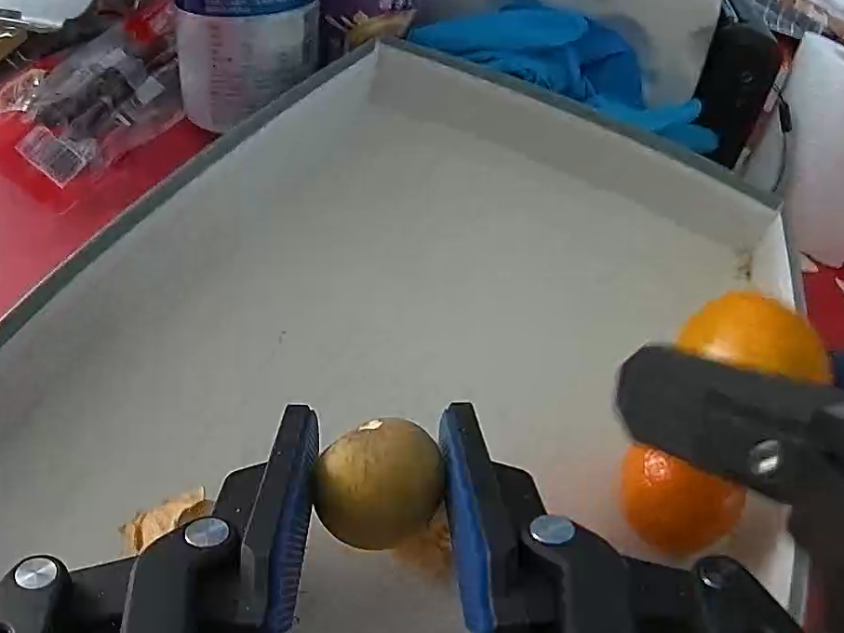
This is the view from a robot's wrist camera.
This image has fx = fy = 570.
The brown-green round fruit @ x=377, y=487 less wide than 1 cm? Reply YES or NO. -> NO.
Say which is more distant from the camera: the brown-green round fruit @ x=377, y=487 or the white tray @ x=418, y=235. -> I think the white tray.
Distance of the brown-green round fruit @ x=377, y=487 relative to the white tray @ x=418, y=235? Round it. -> Approximately 12 cm.
